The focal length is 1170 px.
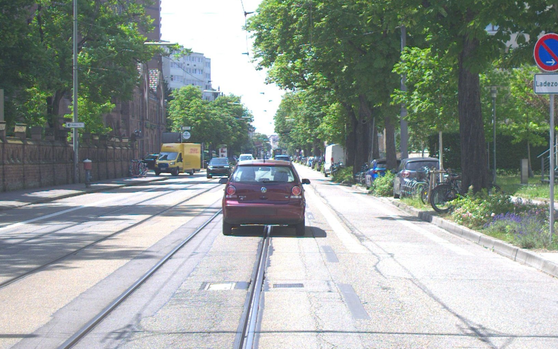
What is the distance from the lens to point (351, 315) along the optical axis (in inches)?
441

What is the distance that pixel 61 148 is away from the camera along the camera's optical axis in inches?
2265

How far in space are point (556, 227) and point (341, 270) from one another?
7.29 metres

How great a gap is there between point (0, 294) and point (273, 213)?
9.23m

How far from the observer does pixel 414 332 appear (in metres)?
10.2

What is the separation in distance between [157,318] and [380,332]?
2.17 meters

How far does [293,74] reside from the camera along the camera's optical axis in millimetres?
73091

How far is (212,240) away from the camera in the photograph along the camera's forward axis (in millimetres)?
21637

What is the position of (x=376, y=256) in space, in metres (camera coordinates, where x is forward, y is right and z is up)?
(18.11, 1.52, -1.26)

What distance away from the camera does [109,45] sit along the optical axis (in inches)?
2683

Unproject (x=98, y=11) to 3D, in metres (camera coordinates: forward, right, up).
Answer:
(73.37, -11.34, 10.15)

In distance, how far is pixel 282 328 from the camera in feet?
33.8

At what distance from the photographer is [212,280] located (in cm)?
1423

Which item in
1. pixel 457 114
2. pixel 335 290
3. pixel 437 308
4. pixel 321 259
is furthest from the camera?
pixel 457 114

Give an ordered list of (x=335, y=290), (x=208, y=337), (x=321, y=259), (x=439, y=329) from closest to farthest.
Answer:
(x=208, y=337)
(x=439, y=329)
(x=335, y=290)
(x=321, y=259)

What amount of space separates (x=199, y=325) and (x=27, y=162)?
134ft

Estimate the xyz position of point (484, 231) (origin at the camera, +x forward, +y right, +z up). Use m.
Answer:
(23.05, 4.06, -1.12)

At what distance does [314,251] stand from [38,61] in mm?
40059

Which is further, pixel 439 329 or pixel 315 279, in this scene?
pixel 315 279

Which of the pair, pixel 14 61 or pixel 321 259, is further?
pixel 14 61

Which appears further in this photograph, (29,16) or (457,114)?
(29,16)

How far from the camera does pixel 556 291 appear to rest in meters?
13.8

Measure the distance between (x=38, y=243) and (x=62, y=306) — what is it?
8875mm
